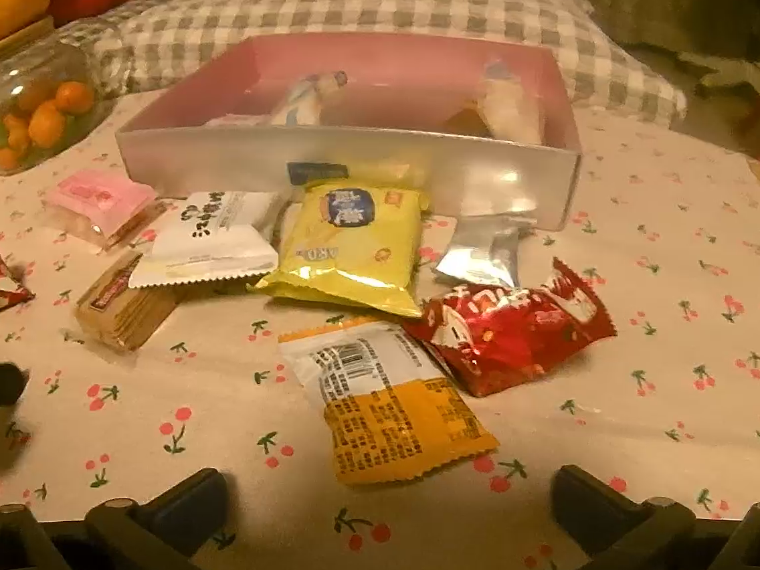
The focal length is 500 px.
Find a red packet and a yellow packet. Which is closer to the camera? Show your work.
Red packet: pixel (498, 339), depth: about 16.0 cm
Yellow packet: pixel (350, 245), depth: about 19.5 cm
Depths: 16.0 < 19.5
Answer: red packet
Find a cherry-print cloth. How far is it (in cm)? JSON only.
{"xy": [725, 397], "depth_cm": 17.1}
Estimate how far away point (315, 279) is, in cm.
18.6
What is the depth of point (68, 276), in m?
0.233
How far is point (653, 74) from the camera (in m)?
0.339
